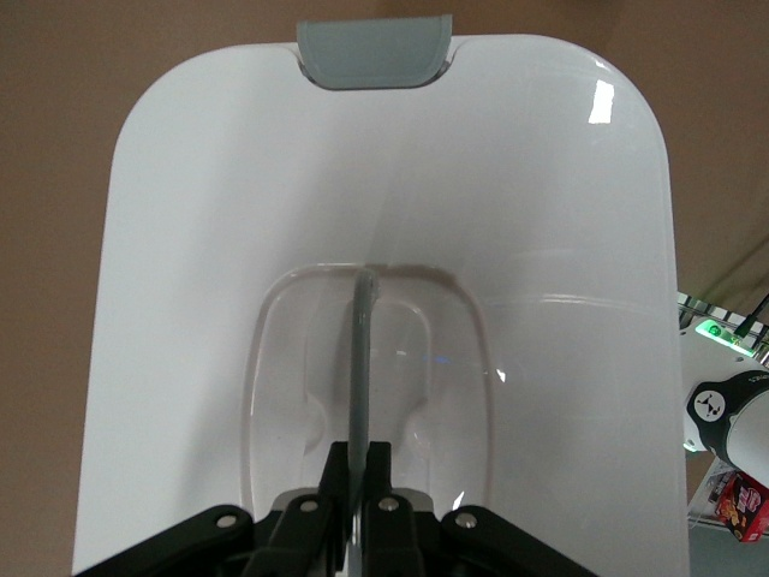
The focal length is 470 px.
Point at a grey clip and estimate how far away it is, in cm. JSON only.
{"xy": [356, 54], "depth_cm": 18.1}
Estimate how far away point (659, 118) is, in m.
0.512
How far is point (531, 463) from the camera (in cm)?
18.4
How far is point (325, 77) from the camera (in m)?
0.183
